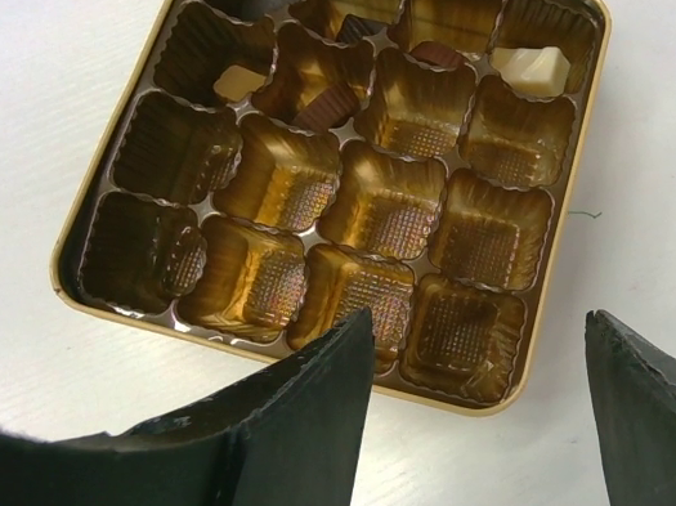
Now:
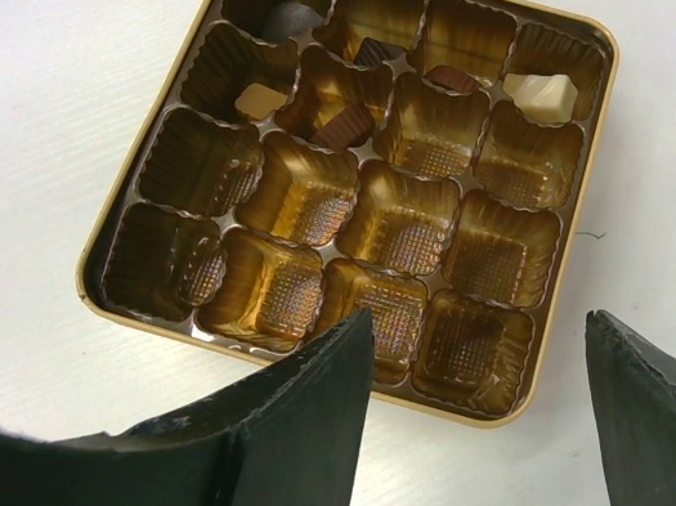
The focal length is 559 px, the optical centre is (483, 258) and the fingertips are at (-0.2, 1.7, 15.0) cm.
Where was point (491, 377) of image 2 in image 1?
[485, 364]
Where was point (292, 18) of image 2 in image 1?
out of view
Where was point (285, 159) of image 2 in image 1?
[266, 143]
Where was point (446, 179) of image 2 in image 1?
[431, 159]
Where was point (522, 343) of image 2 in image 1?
[515, 327]
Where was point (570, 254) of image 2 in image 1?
[563, 233]
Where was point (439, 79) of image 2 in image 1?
[424, 55]
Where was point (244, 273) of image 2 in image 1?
[227, 262]
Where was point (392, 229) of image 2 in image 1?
[379, 213]
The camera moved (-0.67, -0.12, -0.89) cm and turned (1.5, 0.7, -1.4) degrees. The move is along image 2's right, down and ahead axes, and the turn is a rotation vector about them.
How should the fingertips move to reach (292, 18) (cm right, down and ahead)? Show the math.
In image 1: out of view, so can't triangulate
Estimated depth ≈ 26.5 cm
Right of the camera = (x − centre x) × depth ÷ focal length = (292 − 483) × 26.5 ÷ 559 = -9.1 cm
Down from the camera = (y − centre y) × depth ÷ focal length = (18 − 258) × 26.5 ÷ 559 = -11.4 cm
From the fingertips = (right, down, depth) − fingertips = (-9.1, -11.4, 26.5) − (-0.2, 1.7, 15.0) = (-8.9, -13.1, 11.5) cm
Between the fingers? no
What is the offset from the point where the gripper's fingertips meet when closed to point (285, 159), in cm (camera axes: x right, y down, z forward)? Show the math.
In image 1: (266, 143)
Lens distortion: small
Corrected for the turn = (266, 143) rotated by (-1.5, -0.7, 1.4) degrees = (262, 152)
Disparity in x = 262 − 285 = -23 px
Pixels from centre = 262 − 483 = -221 px
Depth = (focal length × move right − pixels from centre × move ahead) ÷ disparity = (559 × (-0.67) − (-221) × (-0.89)) ÷ (-23) = (-374.53 − 196.69) ÷ (-23) = -571.22 ÷ (-23) = 24.8 cm
Right of the camera = (x − centre x) × depth ÷ focal length = (285 − 483) × 24.8 ÷ 559 = -8.8 cm
Down from the camera = (y − centre y) × depth ÷ focal length = (159 − 258) × 24.8 ÷ 559 = -4.4 cm
From the fingertips = (right, down, depth) − fingertips = (-8.8, -4.4, 24.8) − (-0.2, 1.7, 15.0) = (-8.6, -6.1, 9.8) cm
Between the fingers? no
